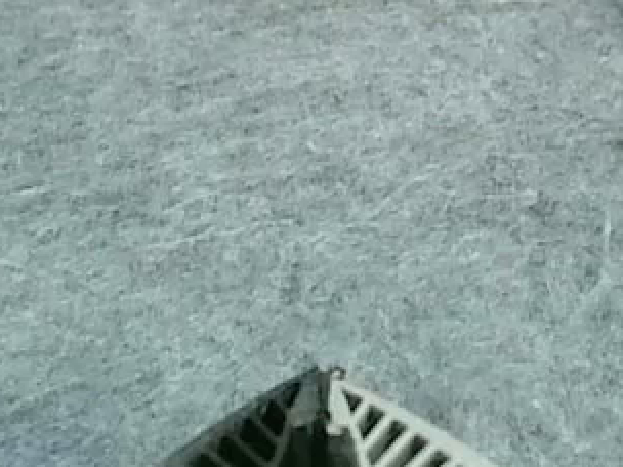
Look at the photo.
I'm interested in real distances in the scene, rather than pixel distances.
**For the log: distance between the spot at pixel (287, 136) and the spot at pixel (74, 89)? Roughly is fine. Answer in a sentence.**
I'd say 5 centimetres.

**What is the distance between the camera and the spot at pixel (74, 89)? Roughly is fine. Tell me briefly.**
About 23 centimetres from the camera.

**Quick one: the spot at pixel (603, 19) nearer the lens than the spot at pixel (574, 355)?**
no

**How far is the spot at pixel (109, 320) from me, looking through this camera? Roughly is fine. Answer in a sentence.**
The camera is 19 centimetres from the spot at pixel (109, 320).

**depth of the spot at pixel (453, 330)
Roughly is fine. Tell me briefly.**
19 centimetres.

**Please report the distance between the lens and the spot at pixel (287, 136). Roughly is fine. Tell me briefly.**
Somewhere near 22 centimetres.

